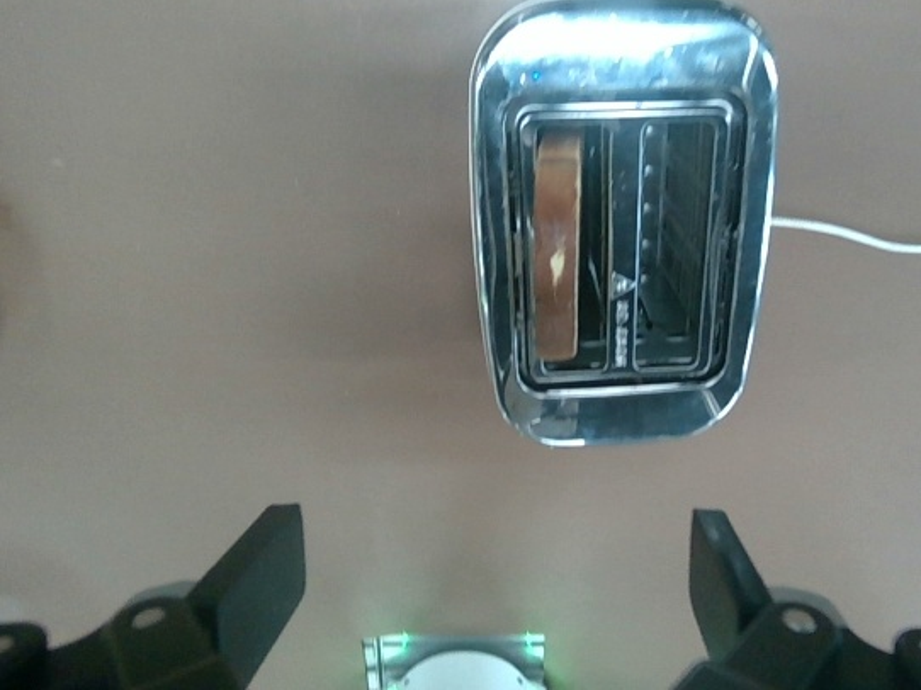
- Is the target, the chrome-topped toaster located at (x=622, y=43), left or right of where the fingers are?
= right
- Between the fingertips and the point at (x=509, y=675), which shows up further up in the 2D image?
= the fingertips
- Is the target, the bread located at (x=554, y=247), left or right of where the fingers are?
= right
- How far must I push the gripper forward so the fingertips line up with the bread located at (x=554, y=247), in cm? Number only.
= 18
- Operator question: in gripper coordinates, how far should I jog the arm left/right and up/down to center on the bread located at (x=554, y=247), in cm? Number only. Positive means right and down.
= [2, -6]
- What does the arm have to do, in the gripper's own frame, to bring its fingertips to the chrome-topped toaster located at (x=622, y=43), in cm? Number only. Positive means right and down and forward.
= [5, -15, 16]
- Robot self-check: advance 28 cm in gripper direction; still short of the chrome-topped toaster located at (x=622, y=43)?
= no
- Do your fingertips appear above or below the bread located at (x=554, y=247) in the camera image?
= below
